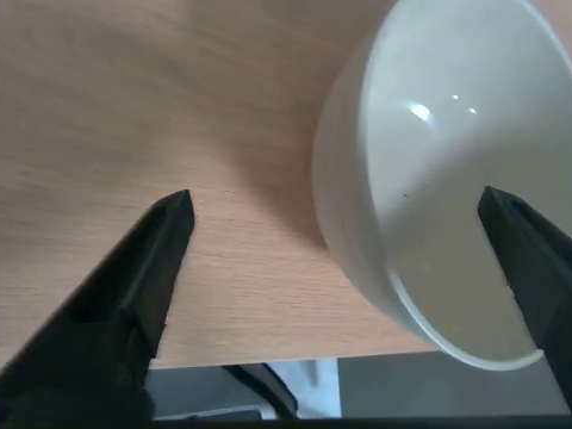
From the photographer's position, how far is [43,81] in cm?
12.2

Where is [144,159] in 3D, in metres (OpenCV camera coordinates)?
(-0.047, -0.019, 0.134)

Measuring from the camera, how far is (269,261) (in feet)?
0.502

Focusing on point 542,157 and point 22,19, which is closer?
point 22,19

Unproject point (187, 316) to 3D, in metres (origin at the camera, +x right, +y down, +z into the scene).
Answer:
(-0.034, 0.035, 0.136)

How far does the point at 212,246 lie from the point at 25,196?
2.29 inches

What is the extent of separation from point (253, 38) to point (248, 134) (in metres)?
0.040

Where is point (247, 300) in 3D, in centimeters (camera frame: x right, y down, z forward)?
(-1.4, 3.2, 14.7)

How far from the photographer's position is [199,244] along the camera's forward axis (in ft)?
0.461

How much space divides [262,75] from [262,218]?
59mm

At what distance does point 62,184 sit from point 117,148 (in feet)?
0.065

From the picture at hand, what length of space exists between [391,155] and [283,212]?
0.207 ft

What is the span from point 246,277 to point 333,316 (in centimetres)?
4.4

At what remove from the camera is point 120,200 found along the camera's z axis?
0.425 feet

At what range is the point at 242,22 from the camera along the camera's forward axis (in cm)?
15.8

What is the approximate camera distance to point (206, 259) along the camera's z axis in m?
0.141

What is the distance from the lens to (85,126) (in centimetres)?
12.7

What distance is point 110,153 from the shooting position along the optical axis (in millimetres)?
129

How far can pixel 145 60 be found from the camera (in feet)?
0.452

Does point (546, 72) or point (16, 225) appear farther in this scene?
point (546, 72)
